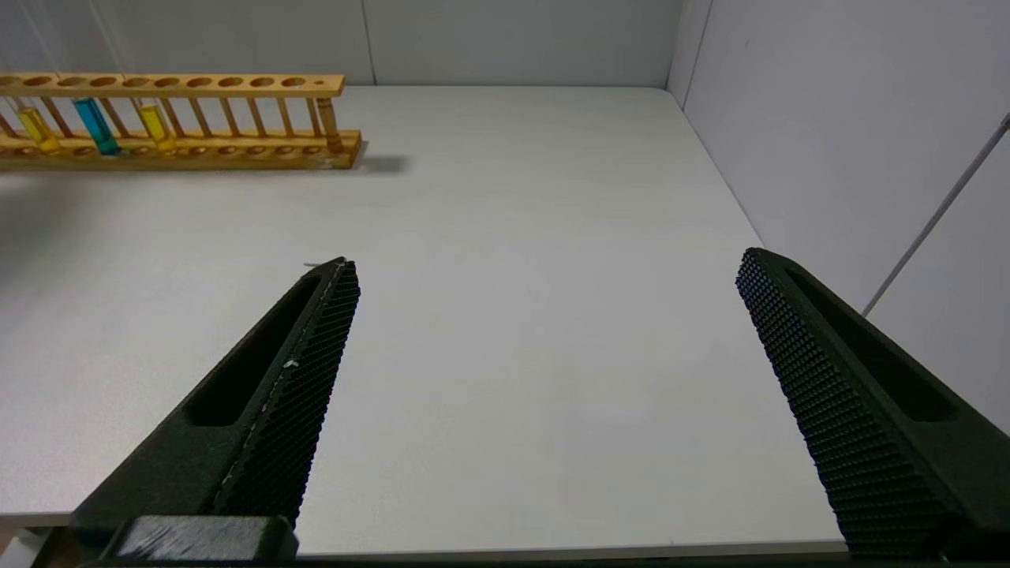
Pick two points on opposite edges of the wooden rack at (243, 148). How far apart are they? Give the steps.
True size ≈ 9.3 cm
Edges: (180, 75), (180, 170)
Size in the image = 170 - 75 = 95 px
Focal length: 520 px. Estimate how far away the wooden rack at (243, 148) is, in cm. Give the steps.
Distance from the camera = focal length × true size / size in the image = 520 × 9.3 / 95 = 50.9 cm
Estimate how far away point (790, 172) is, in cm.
47.0
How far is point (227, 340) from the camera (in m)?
0.332
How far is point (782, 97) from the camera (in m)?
0.484
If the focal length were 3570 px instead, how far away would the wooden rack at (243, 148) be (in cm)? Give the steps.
Distance from the camera = focal length × true size / size in the image = 3570 × 9.3 / 95 = 349.5 cm
